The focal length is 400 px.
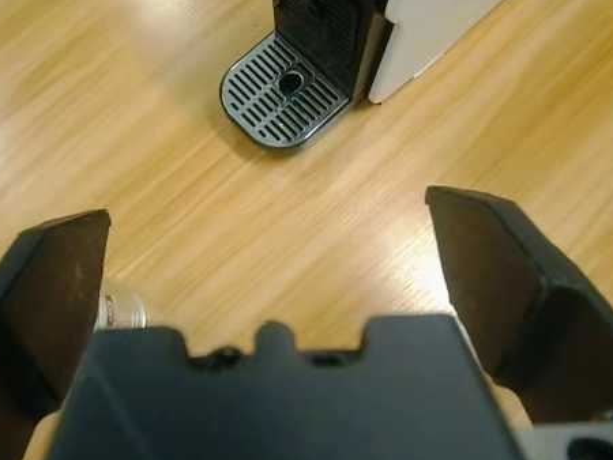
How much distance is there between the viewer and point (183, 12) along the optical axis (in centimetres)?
34.9

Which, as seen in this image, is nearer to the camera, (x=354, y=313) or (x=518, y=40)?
(x=354, y=313)

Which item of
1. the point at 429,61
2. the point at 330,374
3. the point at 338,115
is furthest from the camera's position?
the point at 429,61

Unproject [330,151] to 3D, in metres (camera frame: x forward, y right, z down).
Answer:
(0.328, 0.019, -0.063)

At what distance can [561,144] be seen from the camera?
1.114 ft

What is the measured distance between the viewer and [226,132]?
326mm

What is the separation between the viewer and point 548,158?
33.6 centimetres

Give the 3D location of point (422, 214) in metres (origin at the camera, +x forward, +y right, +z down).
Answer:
(0.320, 0.089, -0.012)

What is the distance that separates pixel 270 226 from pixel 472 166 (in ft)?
0.542

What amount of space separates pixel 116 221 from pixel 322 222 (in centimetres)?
16.0

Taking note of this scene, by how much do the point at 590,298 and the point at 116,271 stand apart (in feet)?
0.969

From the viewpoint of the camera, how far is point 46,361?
79mm

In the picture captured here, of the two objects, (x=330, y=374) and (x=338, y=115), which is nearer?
(x=330, y=374)

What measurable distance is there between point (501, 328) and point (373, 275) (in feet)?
0.722

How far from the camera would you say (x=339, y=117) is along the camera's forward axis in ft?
1.059

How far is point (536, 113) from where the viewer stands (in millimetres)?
345

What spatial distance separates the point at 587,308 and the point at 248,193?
0.263 metres

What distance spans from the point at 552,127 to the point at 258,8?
26.2 centimetres

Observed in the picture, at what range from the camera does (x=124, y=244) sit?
0.986 feet

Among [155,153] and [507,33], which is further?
[507,33]

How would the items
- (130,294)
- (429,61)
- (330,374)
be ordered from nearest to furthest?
(330,374)
(130,294)
(429,61)

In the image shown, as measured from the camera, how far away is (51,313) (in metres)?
0.082

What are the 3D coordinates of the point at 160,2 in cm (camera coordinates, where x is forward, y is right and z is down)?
(35.0, -12.9, -20.1)
